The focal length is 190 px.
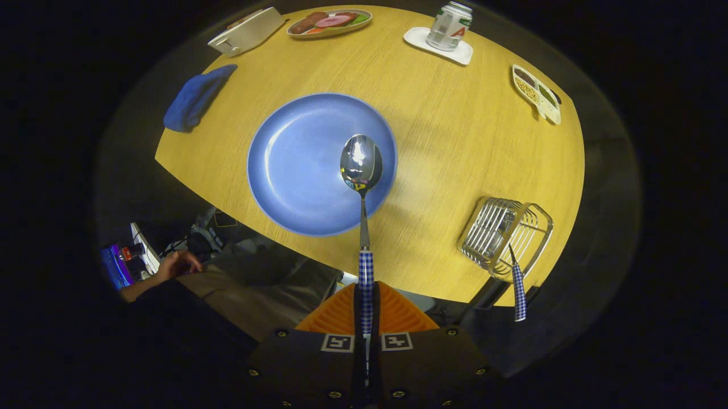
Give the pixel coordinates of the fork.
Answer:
[517, 289]

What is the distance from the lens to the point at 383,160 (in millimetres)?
229

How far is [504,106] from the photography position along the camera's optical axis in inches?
8.37

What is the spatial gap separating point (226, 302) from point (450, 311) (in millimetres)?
1514

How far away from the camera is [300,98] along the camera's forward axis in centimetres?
19.2

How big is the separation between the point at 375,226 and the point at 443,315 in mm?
1442

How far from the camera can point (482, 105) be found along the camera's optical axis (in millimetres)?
217

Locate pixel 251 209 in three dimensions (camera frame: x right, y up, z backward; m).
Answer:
(-0.189, 0.005, -0.260)

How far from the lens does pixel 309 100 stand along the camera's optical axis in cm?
20.0

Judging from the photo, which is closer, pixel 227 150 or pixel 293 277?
pixel 227 150

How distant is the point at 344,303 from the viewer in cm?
10.4

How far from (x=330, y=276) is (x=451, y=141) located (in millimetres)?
516

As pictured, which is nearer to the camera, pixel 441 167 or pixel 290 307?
pixel 441 167

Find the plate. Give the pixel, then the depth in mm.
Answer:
(296,165), 239 mm

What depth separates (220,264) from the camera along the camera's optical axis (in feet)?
1.003

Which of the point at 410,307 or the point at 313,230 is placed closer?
the point at 410,307

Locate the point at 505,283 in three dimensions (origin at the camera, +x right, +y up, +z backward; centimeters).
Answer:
(26.3, -15.7, -26.1)

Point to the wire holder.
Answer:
(503, 238)

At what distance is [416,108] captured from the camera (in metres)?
0.227

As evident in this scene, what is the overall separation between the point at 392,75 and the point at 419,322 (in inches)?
13.61
